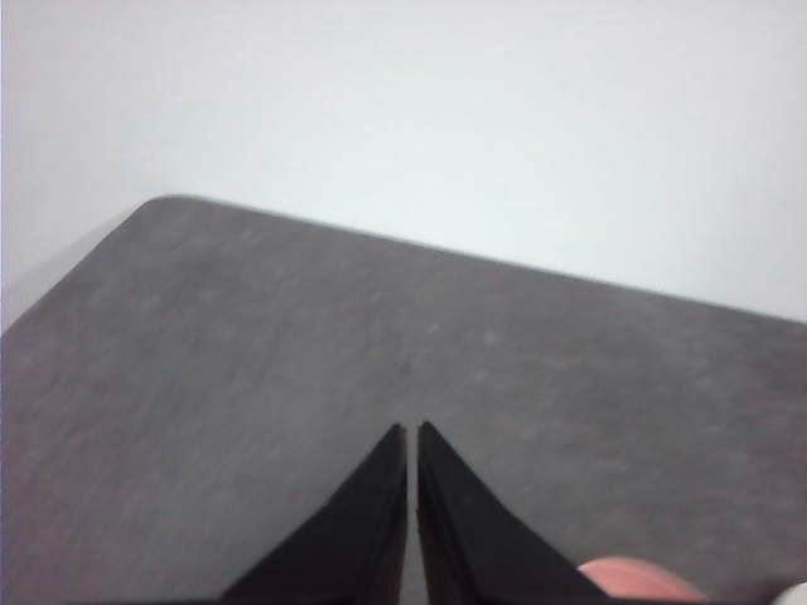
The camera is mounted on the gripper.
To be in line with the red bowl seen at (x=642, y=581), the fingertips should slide 0.14 meters to the right.
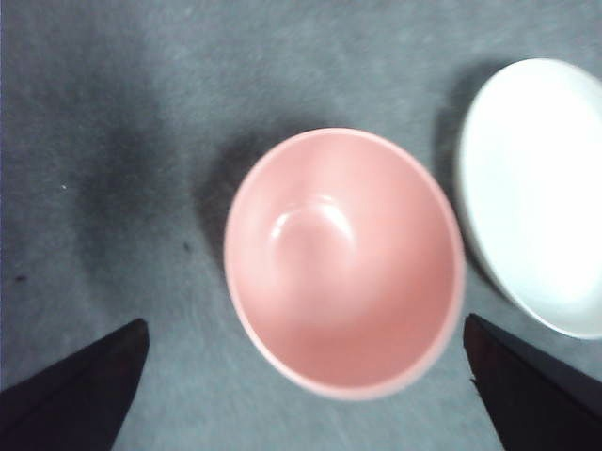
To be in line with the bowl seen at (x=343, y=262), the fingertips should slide 0.02 meters to the right.
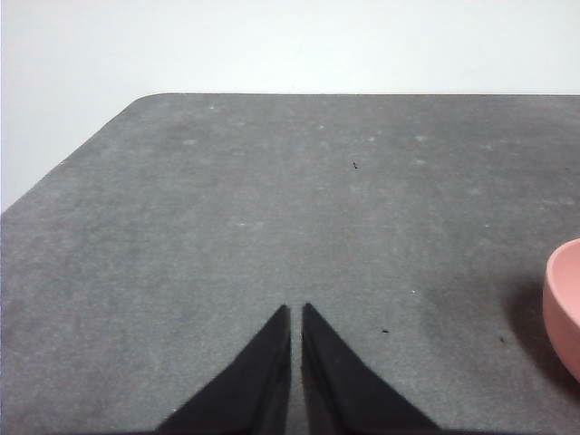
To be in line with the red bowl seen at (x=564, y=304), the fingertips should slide 0.14 meters to the right.
